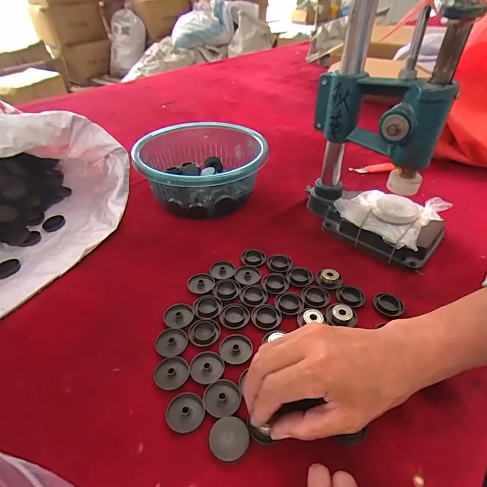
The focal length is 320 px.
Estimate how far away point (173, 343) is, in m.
0.332
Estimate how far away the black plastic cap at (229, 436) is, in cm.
26.4
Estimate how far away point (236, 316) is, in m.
0.357
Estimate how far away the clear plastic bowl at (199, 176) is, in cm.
54.5
